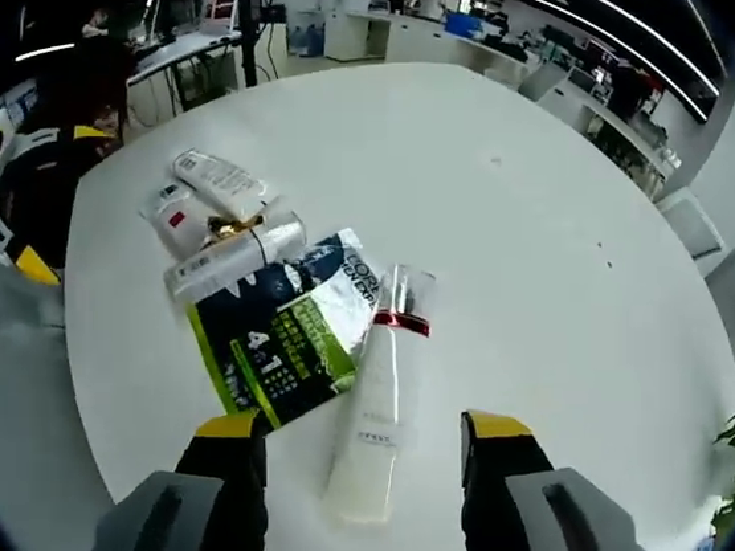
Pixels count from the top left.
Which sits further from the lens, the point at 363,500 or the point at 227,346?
Probably the point at 227,346.
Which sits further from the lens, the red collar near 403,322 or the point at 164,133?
Probably the point at 164,133.
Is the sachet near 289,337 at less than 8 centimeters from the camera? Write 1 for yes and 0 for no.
0
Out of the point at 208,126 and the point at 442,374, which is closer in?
The point at 442,374 is nearer.
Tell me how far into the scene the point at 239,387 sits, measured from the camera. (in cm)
16.6 centimeters from the camera.
